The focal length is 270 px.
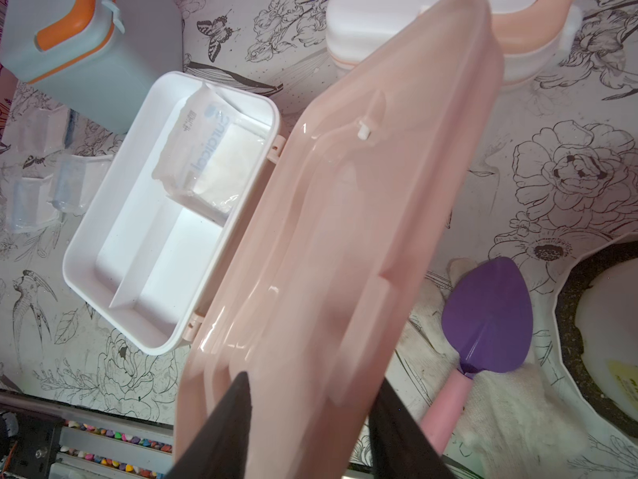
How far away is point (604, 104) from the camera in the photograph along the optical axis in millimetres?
280

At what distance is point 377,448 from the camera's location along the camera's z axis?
7.6 centimetres

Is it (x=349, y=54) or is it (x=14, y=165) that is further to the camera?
(x=14, y=165)

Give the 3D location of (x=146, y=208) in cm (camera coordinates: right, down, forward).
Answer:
(-17.7, -2.9, 26.7)

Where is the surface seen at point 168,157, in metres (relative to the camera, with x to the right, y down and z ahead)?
(-0.131, -0.067, 0.227)

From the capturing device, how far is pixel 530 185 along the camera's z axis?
28.3 centimetres

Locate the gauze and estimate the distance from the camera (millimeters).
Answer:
(209, 166), 241 millimeters

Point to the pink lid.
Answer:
(367, 208)

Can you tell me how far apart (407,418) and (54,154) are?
703mm

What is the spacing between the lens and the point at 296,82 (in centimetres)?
38.0

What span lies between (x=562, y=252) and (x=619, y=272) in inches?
1.54

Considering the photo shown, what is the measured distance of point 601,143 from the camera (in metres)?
0.275

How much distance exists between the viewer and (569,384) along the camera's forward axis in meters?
0.244

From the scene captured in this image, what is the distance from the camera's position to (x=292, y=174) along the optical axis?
0.671 feet

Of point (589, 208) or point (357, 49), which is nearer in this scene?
point (357, 49)

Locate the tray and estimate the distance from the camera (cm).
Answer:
(90, 232), 25.4 cm

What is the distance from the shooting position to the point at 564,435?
0.230 m

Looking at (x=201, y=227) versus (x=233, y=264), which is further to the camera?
(x=201, y=227)

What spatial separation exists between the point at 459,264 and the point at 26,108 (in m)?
0.858

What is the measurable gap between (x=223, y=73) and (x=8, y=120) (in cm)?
54.0
